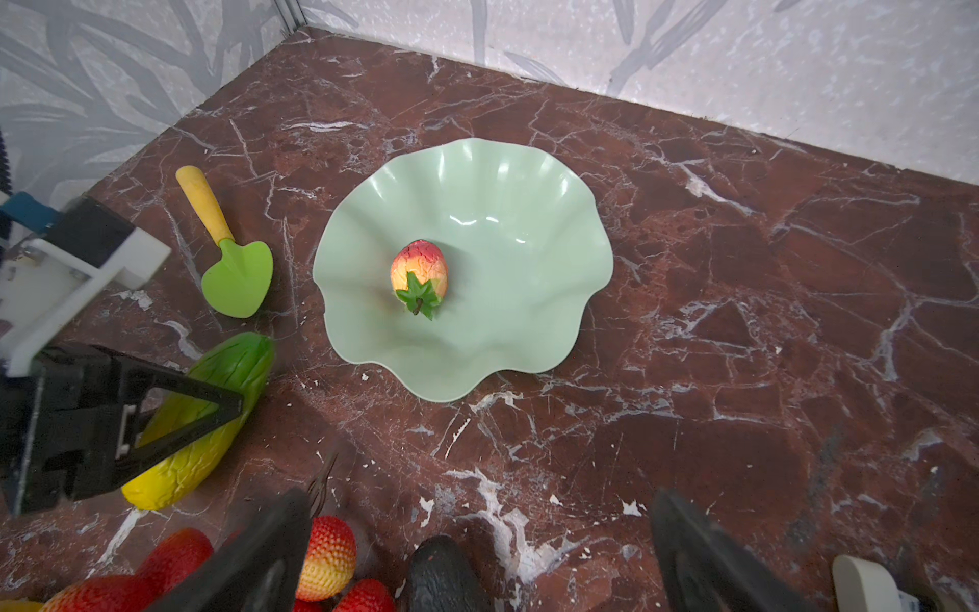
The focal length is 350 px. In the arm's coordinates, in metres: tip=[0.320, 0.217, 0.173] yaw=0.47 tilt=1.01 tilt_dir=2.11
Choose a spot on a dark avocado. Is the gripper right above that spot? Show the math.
Dark avocado: pixel (445, 577)
Where the gripper would land: (502, 517)
Error right in the picture ≈ -0.031 m
Error up in the picture ≈ -0.027 m
Picture right, in the arm's axes = (cos(yaw), sin(yaw)) = (cos(0.47), sin(0.47)) = (0.892, 0.453)
Picture up, in the arm's axes = (-sin(yaw), cos(yaw)) = (-0.453, 0.892)
Move = error right × picture right + error up × picture up = -0.031 × (0.892, 0.453) + (-0.027) × (-0.453, 0.892) = (-0.015, -0.038) m
Target = tip + move = (0.320, 0.217) + (-0.015, -0.038) = (0.305, 0.179) m
Distance to move = √((-0.015)² + (-0.038)²) = 0.041 m
Lined up (within 0.02 m)? 0.041 ≥ 0.02, so no
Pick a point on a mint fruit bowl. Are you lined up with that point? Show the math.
Mint fruit bowl: pixel (503, 212)
Where the gripper would land: (502, 517)
Error right in the picture ≈ 0.013 m
Error up in the picture ≈ 0.238 m
Picture right, in the arm's axes = (cos(yaw), sin(yaw)) = (cos(0.47), sin(0.47)) = (0.892, 0.453)
Picture up, in the arm's axes = (-sin(yaw), cos(yaw)) = (-0.453, 0.892)
Move = error right × picture right + error up × picture up = 0.013 × (0.892, 0.453) + 0.238 × (-0.453, 0.892) = (-0.096, 0.218) m
Target = tip + move = (0.320, 0.217) + (-0.096, 0.218) = (0.224, 0.435) m
Distance to move = √((-0.096)² + 0.218²) = 0.238 m
Lined up (within 0.02 m)? 0.238 ≥ 0.02, so no
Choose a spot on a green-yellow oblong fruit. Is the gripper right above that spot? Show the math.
Green-yellow oblong fruit: pixel (229, 365)
Where the gripper would land: (502, 517)
Error right in the picture ≈ -0.194 m
Error up in the picture ≈ 0.093 m
Picture right, in the arm's axes = (cos(yaw), sin(yaw)) = (cos(0.47), sin(0.47)) = (0.892, 0.453)
Picture up, in the arm's axes = (-sin(yaw), cos(yaw)) = (-0.453, 0.892)
Move = error right × picture right + error up × picture up = -0.194 × (0.892, 0.453) + 0.093 × (-0.453, 0.892) = (-0.215, -0.005) m
Target = tip + move = (0.320, 0.217) + (-0.215, -0.005) = (0.105, 0.212) m
Distance to move = √((-0.215)² + (-0.005)²) = 0.215 m
Lined up (within 0.02 m)? 0.215 ≥ 0.02, so no
